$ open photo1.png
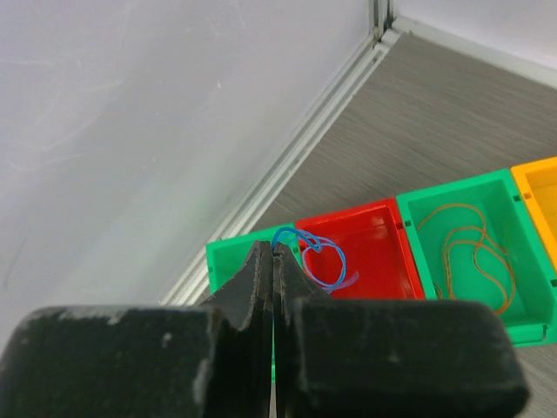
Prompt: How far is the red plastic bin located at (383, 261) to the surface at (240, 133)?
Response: 263 millimetres

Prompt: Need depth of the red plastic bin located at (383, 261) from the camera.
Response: 442 millimetres

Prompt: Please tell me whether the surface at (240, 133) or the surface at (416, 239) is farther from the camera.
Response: the surface at (240, 133)

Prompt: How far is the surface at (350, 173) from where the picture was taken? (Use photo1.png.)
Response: 497 millimetres

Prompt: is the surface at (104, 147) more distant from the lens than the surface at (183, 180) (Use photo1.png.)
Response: no

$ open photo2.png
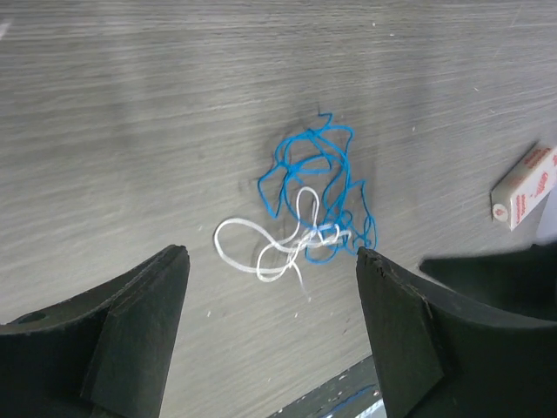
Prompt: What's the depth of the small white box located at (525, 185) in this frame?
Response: 437 millimetres

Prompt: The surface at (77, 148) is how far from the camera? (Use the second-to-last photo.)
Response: 321 millimetres

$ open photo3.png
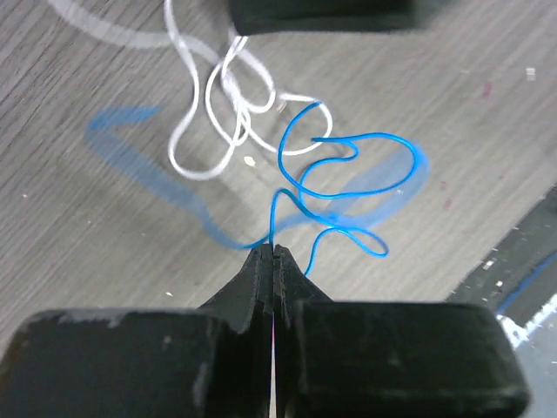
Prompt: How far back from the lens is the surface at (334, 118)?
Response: 175 millimetres

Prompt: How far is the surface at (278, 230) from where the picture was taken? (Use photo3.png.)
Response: 186 millimetres

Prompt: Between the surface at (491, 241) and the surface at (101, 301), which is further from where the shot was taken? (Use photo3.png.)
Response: the surface at (491, 241)

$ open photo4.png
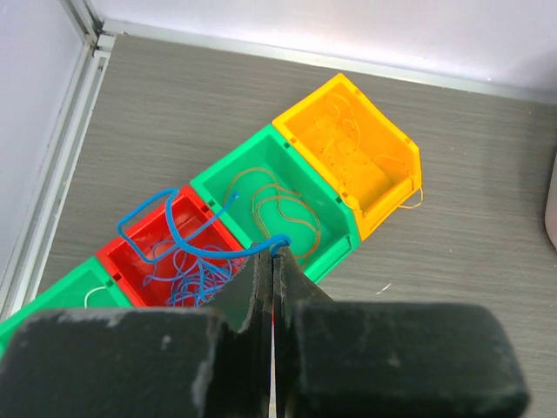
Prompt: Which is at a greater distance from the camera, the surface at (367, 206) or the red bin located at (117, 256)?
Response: the surface at (367, 206)

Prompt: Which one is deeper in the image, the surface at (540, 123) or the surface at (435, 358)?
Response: the surface at (540, 123)

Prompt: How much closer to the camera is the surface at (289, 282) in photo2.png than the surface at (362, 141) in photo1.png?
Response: 196 millimetres

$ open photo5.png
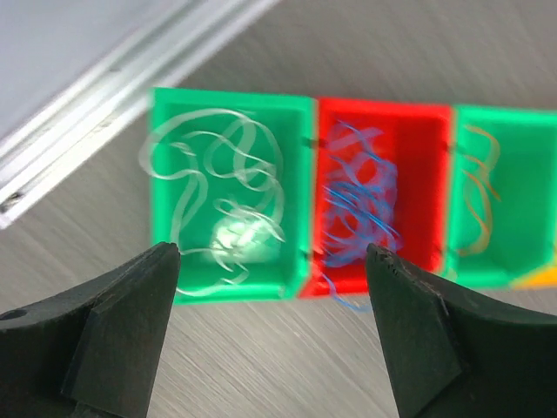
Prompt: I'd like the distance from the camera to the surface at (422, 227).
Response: 311 millimetres

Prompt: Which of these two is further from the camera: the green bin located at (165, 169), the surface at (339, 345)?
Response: the surface at (339, 345)

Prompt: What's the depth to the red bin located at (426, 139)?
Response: 302 millimetres

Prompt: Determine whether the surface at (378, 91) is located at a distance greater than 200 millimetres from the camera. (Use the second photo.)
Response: yes

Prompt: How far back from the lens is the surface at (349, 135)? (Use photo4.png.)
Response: 477 millimetres

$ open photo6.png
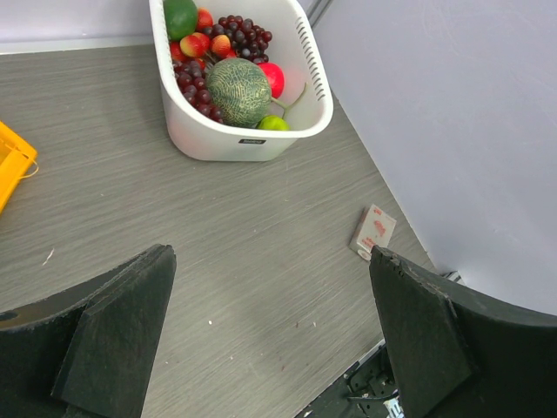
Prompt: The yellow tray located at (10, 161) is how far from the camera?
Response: 436 millimetres

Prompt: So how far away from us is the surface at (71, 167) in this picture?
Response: 508 millimetres

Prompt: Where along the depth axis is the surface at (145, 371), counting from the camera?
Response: 116 millimetres

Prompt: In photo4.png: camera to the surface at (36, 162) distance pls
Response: 471 millimetres

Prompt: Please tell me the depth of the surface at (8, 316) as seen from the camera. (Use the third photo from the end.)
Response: 412 millimetres

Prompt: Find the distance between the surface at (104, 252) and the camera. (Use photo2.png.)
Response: 212 millimetres

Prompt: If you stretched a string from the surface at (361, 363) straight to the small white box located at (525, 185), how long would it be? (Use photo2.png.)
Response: 313 millimetres

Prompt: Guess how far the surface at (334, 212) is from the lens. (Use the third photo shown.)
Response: 195 millimetres

